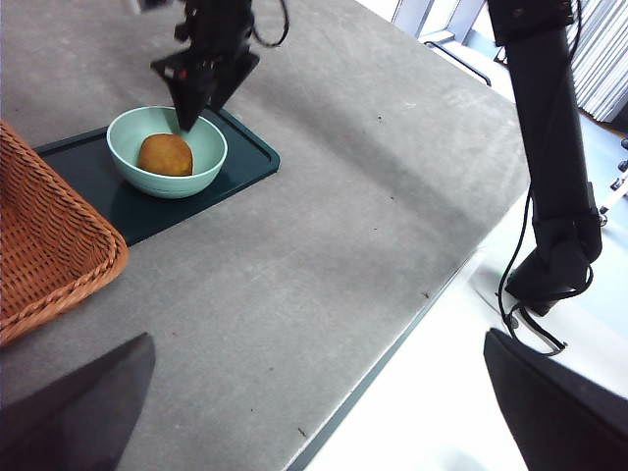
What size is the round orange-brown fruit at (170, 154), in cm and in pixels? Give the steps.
Actual size ≈ 5.3 cm
Edges: (140, 151), (191, 157)
Size in the image = √((191 - 140)² + (157 - 151)²) = 51 px
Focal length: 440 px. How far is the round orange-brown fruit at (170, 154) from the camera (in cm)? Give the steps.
Distance from the camera = focal length × actual size / size in the image = 440 × 5.3 / 51 = 45.7 cm
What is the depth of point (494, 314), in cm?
52.9
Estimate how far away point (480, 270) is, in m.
0.572
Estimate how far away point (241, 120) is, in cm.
64.5
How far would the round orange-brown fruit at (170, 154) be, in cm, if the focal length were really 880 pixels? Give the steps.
Distance from the camera = focal length × actual size / size in the image = 880 × 5.3 / 51 = 91.5 cm
